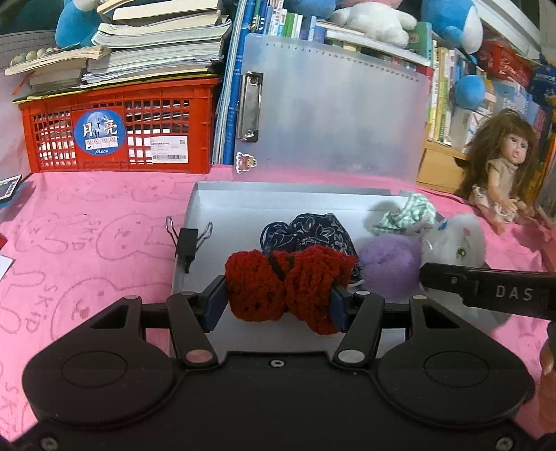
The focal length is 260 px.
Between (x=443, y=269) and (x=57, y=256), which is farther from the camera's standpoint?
(x=57, y=256)

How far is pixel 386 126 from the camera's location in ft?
1.271

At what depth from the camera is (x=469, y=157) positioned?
1.395 ft

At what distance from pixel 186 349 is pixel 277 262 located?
8.4cm

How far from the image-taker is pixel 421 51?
36.4cm

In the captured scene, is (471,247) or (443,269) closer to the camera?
(443,269)

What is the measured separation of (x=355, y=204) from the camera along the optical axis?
0.315 m

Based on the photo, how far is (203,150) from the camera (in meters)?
0.365

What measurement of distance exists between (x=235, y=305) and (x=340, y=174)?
1.061 ft

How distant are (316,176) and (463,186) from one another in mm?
353

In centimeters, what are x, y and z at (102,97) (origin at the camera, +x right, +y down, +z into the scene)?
(-26.3, -18.4, 29.5)

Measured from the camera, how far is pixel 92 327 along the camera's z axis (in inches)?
2.50

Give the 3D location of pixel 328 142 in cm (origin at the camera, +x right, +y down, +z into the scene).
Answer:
(8.0, -12.0, 38.8)

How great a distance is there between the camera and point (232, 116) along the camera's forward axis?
0.353 m

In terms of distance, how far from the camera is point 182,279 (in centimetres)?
18.4

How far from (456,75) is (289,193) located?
1.578ft

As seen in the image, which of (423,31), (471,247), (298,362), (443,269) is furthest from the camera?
(423,31)

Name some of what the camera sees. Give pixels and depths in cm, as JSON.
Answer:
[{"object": "grey tray", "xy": [222, 194], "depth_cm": 28.6}]
